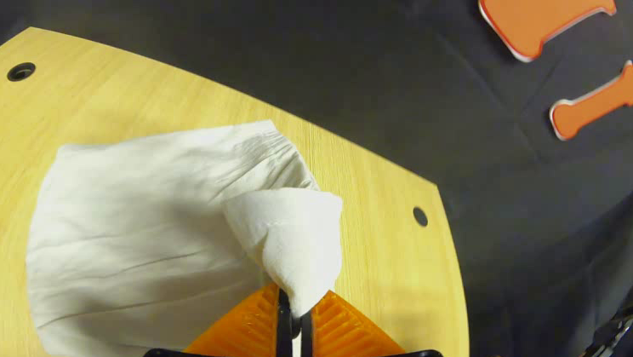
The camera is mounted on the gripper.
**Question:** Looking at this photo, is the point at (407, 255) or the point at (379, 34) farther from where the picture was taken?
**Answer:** the point at (407, 255)

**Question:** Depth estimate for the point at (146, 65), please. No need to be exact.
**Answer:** 43cm

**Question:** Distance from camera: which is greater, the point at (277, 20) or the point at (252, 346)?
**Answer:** the point at (277, 20)

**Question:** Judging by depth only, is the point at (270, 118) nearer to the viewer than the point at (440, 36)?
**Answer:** no

